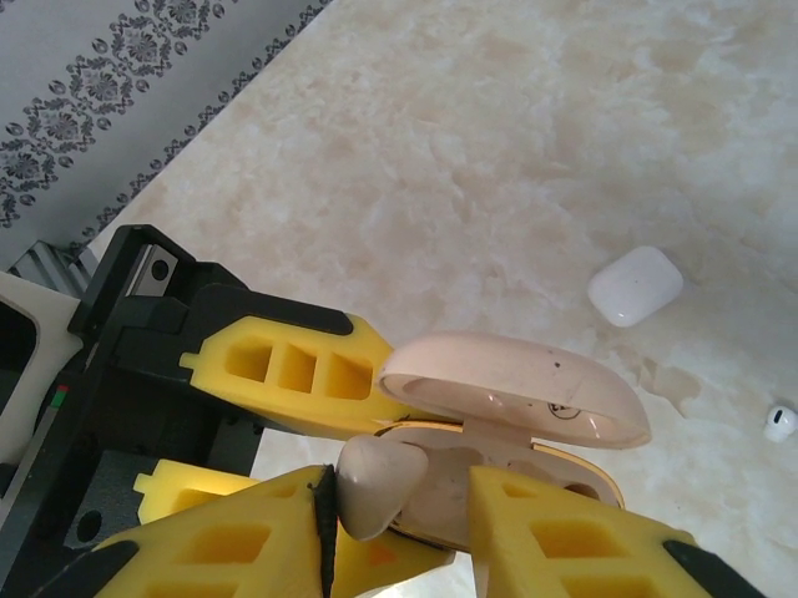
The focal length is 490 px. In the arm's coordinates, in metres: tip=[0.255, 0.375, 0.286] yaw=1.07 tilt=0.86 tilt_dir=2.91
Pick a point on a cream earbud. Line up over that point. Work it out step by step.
Cream earbud: pixel (375, 484)
Going straight down, the gripper lands at: (402, 489)
Gap right in the image: about -0.003 m
Gap up in the image: about 0.001 m
Image right, in the arm's axes = (cos(yaw), sin(yaw)) = (cos(1.07), sin(1.07)) = (0.480, 0.877)
Image up, in the arm's axes = (-sin(yaw), cos(yaw)) = (-0.877, 0.480)
Move = gap right * image right + gap up * image up = -0.003 * (0.480, 0.877) + 0.001 * (-0.877, 0.480) = (-0.002, -0.002) m
Target = tip + move = (0.255, 0.375) + (-0.002, -0.002) = (0.253, 0.373) m
Distance to move = sqrt((-0.002)^2 + (-0.002)^2) = 0.003 m
Lined up before the move (within 0.02 m)? 0.003 < 0.02, so yes
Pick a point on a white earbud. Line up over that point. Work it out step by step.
White earbud: pixel (781, 424)
Going straight down, the gripper lands at: (402, 489)
Gap right in the image: about 0.161 m
Gap up in the image: about 0.037 m
Image right, in the arm's axes = (cos(yaw), sin(yaw)) = (cos(1.07), sin(1.07)) = (0.480, 0.877)
Image up, in the arm's axes = (-sin(yaw), cos(yaw)) = (-0.877, 0.480)
Move = gap right * image right + gap up * image up = 0.161 * (0.480, 0.877) + 0.037 * (-0.877, 0.480) = (0.045, 0.159) m
Target = tip + move = (0.255, 0.375) + (0.045, 0.159) = (0.300, 0.534) m
Distance to move = sqrt(0.045^2 + 0.159^2) = 0.165 m
Lined up before the move (within 0.02 m)? 0.165 >= 0.02, so no
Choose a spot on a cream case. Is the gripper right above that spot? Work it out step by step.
Cream case: pixel (511, 389)
Going straight down, the gripper lands at: (402, 489)
Gap right in the image: about 0.023 m
Gap up in the image: about 0.017 m
Image right, in the arm's axes = (cos(yaw), sin(yaw)) = (cos(1.07), sin(1.07)) = (0.480, 0.877)
Image up, in the arm's axes = (-sin(yaw), cos(yaw)) = (-0.877, 0.480)
Move = gap right * image right + gap up * image up = 0.023 * (0.480, 0.877) + 0.017 * (-0.877, 0.480) = (-0.004, 0.028) m
Target = tip + move = (0.255, 0.375) + (-0.004, 0.028) = (0.251, 0.403) m
Distance to move = sqrt((-0.004)^2 + 0.028^2) = 0.028 m
Lined up (within 0.02 m)? 0.028 >= 0.02, so no
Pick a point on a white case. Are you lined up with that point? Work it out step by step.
White case: pixel (636, 284)
Going straight down, the gripper lands at: (402, 489)
Gap right in the image: about 0.094 m
Gap up in the image: about 0.135 m
Image right, in the arm's axes = (cos(yaw), sin(yaw)) = (cos(1.07), sin(1.07)) = (0.480, 0.877)
Image up, in the arm's axes = (-sin(yaw), cos(yaw)) = (-0.877, 0.480)
Move = gap right * image right + gap up * image up = 0.094 * (0.480, 0.877) + 0.135 * (-0.877, 0.480) = (-0.073, 0.147) m
Target = tip + move = (0.255, 0.375) + (-0.073, 0.147) = (0.182, 0.522) m
Distance to move = sqrt((-0.073)^2 + 0.147^2) = 0.164 m
Lined up (within 0.02 m)? 0.164 >= 0.02, so no
